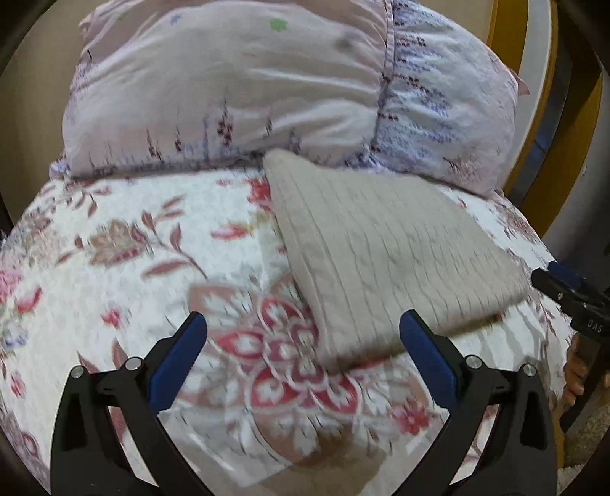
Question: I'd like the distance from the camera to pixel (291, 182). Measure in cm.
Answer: About 20.3 cm.

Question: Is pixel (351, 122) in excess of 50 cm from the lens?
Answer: No

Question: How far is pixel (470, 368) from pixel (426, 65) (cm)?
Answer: I'd say 46.0 cm.

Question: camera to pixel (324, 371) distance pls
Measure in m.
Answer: Roughly 0.140 m.

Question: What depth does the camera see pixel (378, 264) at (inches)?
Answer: Its depth is about 6.0 in.

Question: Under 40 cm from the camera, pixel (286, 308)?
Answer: Yes

